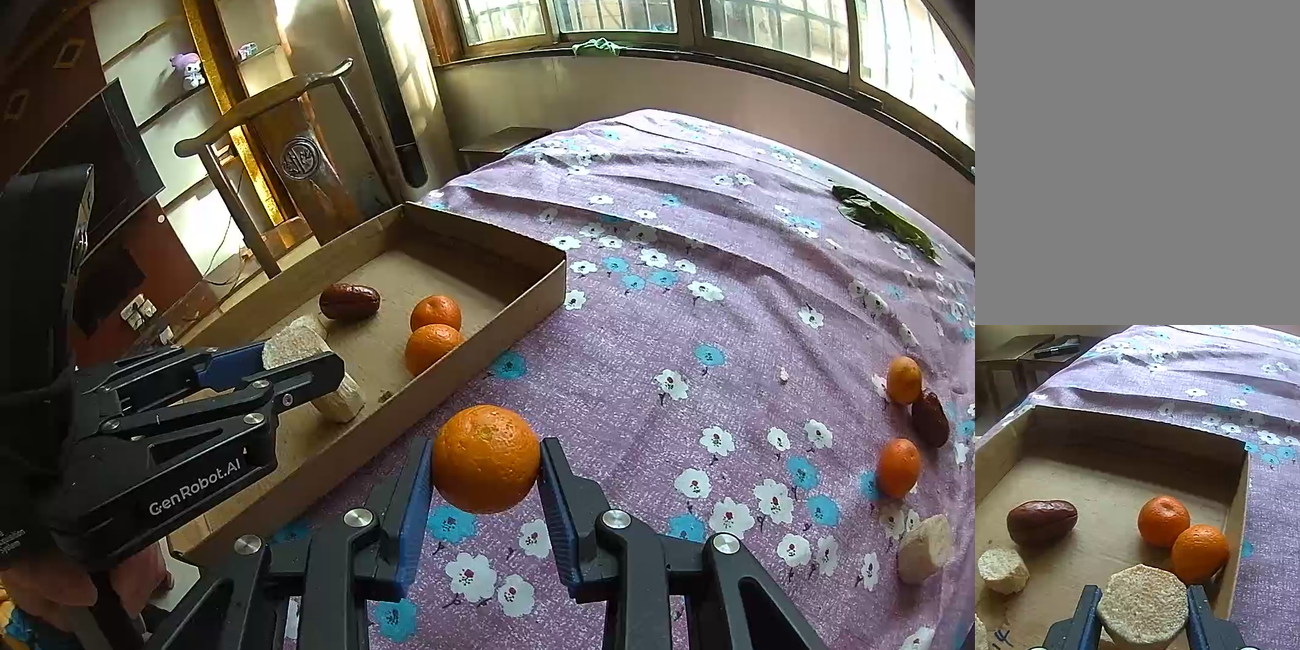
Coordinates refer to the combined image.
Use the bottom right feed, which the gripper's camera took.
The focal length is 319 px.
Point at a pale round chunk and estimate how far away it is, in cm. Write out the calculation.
Location: (1143, 610)
Edge pixels: (1097, 614), (1188, 609)
Size in the image = √((1188 - 1097)² + (614 - 609)²) = 91 px
Actual size ≈ 3.2 cm
Distance = focal length × actual size / size in the image = 319 × 3.2 / 91 = 11.2 cm
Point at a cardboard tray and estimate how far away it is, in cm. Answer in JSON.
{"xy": [1241, 520], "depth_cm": 19.6}
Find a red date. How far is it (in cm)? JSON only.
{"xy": [1041, 521], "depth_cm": 19.4}
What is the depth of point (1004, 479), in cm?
26.2
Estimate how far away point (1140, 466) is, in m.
0.275
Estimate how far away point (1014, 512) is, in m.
0.192
